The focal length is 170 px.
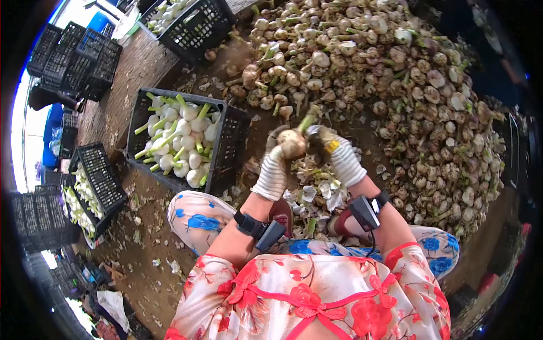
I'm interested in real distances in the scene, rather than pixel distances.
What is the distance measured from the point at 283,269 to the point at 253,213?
132 mm

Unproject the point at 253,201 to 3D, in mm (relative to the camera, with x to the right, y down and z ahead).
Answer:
(-41, 75, 331)

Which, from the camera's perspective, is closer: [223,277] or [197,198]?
[223,277]

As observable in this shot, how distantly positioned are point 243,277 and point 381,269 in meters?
0.212

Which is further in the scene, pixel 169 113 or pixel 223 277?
pixel 169 113

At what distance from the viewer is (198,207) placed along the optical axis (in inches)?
13.92

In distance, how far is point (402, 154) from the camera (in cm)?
52.7

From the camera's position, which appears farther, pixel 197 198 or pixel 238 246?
pixel 197 198

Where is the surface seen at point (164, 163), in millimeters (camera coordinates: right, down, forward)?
(-359, -1, 487)

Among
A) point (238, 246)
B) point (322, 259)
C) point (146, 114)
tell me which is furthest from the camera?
point (146, 114)

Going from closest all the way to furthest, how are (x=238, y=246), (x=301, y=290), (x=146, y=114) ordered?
1. (x=301, y=290)
2. (x=238, y=246)
3. (x=146, y=114)

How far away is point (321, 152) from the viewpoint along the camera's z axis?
374 millimetres

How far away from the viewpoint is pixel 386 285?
0.518 feet

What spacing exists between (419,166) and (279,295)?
0.628 metres

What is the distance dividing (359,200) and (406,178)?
454 millimetres

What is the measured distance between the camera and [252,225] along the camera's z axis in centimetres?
31.5

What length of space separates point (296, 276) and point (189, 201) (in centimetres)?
27.6

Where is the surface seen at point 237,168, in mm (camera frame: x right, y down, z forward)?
(-138, 18, 643)

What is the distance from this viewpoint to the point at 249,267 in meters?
0.236

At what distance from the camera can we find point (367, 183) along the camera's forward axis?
305 mm

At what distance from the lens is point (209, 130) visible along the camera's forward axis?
1.727 ft

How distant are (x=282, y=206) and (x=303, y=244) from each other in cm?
24.6

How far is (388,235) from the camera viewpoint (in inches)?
10.64
